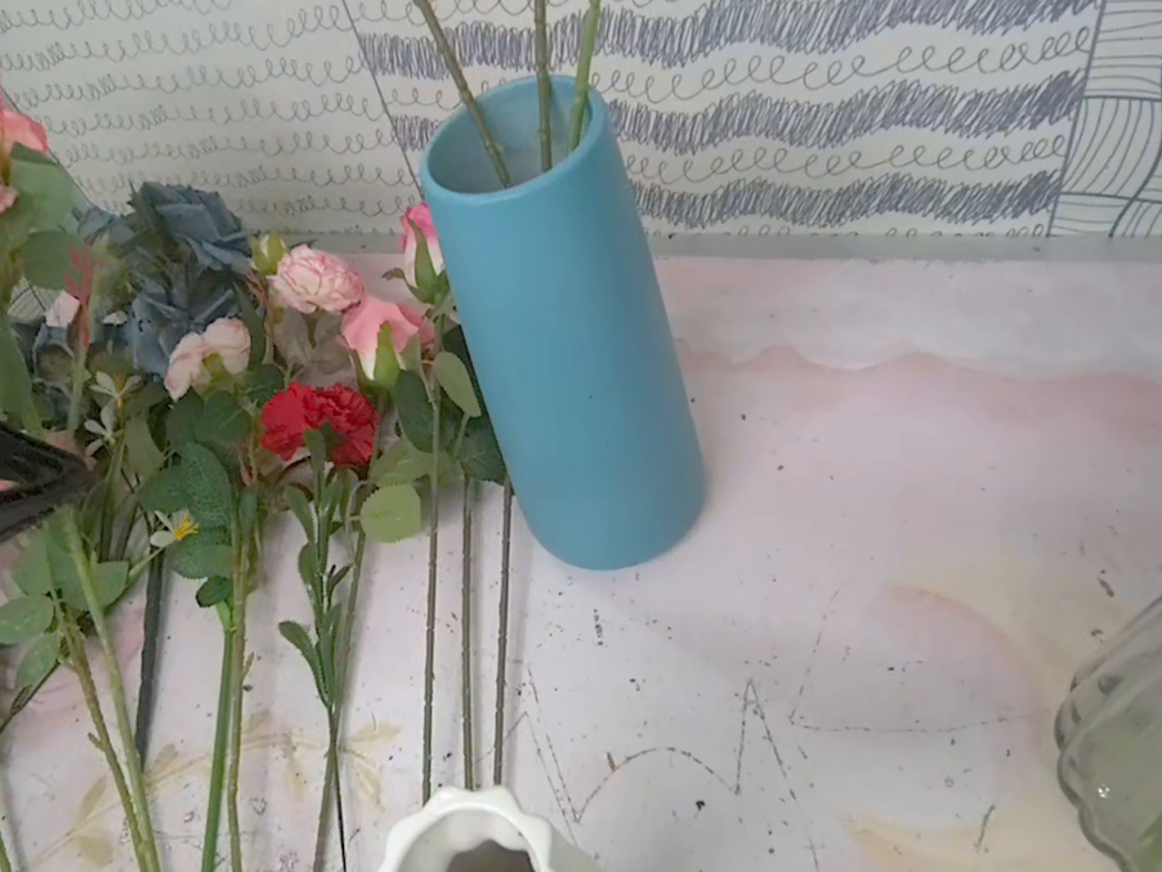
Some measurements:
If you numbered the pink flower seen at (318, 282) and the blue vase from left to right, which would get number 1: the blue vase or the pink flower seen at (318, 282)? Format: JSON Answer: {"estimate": "the pink flower"}
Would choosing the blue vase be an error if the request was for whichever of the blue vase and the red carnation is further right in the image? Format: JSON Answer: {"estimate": "no"}
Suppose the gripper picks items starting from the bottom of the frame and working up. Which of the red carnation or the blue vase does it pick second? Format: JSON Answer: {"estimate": "the blue vase"}
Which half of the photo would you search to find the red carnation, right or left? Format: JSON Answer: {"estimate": "left"}
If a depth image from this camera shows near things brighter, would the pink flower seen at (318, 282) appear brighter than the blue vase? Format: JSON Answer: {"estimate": "no"}
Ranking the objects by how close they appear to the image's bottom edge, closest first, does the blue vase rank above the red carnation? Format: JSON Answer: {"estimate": "no"}
